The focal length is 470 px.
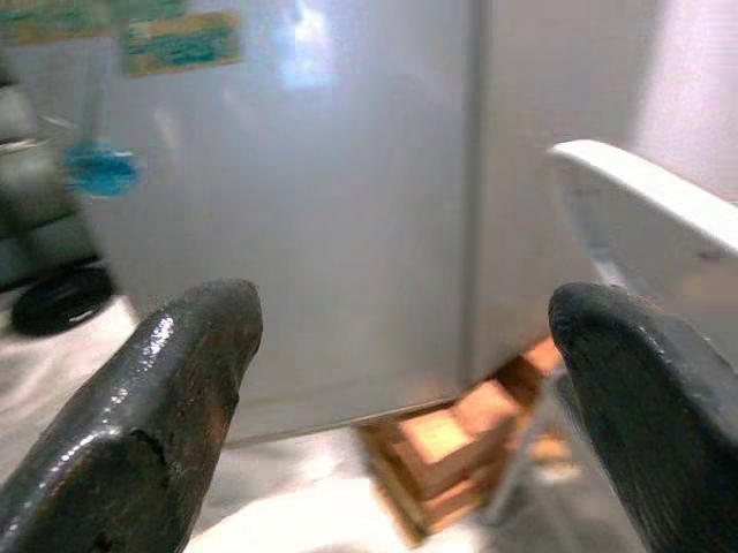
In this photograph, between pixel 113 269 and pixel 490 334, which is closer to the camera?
pixel 113 269

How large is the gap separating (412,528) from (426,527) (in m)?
0.031

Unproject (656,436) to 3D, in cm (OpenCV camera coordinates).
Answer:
(4.2, 2.4, 6.7)

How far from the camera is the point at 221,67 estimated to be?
1.405 feet

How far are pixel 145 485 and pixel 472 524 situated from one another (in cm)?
91.5

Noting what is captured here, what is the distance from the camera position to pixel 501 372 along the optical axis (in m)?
0.872

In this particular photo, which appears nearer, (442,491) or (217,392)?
(217,392)

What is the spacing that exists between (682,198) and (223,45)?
384 millimetres

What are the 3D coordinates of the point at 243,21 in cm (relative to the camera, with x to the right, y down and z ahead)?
(-11.0, -22.3, 41.1)

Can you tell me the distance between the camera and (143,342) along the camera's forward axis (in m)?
0.066

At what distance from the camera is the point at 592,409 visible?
86mm

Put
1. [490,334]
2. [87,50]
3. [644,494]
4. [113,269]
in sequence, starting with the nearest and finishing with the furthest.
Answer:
[644,494]
[87,50]
[113,269]
[490,334]

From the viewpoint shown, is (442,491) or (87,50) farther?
(442,491)

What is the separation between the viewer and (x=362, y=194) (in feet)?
1.762

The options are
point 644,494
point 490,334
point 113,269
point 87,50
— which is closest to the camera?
point 644,494

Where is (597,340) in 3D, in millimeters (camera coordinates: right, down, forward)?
(41, 12, 82)

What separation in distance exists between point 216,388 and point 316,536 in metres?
0.896

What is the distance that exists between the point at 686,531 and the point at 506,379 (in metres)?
0.868

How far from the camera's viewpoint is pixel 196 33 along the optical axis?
16.09 inches

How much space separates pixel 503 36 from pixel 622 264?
26.6 centimetres

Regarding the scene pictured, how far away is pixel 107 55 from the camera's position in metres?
0.407

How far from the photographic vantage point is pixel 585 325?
3.36 inches

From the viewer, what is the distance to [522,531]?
82.0 cm
